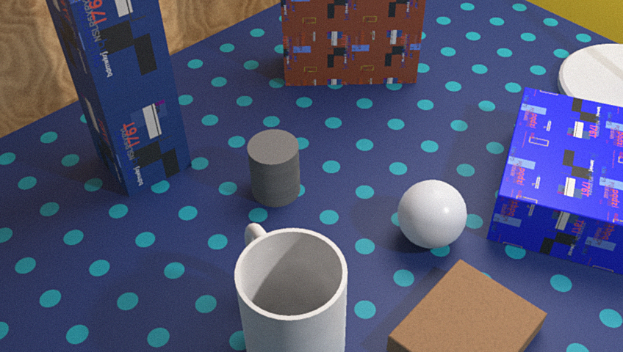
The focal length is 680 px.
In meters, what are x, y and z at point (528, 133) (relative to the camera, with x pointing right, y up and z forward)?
(0.189, 0.037, 0.592)

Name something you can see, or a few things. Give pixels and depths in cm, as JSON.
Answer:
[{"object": "cylinder", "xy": [274, 167], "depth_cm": 57.7}, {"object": "box", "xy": [468, 317], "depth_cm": 50.5}, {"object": "ball", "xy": [432, 214], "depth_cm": 53.8}, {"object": "mug", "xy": [292, 289], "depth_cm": 52.2}]

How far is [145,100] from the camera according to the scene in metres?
0.57

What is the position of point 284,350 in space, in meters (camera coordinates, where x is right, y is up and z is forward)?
(-0.018, -0.115, 0.450)

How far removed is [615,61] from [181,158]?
47.1cm

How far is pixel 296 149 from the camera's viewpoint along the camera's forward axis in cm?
58.7

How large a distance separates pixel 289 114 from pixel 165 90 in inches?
6.30

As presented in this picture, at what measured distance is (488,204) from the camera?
24.06 inches

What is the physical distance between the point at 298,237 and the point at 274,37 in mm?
383

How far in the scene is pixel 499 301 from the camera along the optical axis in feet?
1.69

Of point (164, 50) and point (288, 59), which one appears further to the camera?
point (288, 59)

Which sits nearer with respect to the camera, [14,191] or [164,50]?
[164,50]

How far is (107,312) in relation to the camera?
0.54 metres

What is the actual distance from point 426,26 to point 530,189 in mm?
326

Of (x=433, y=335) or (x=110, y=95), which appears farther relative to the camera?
(x=110, y=95)

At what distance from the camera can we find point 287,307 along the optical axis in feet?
1.75

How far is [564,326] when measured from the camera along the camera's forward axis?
20.57 inches

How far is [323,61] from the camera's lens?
71.1 centimetres
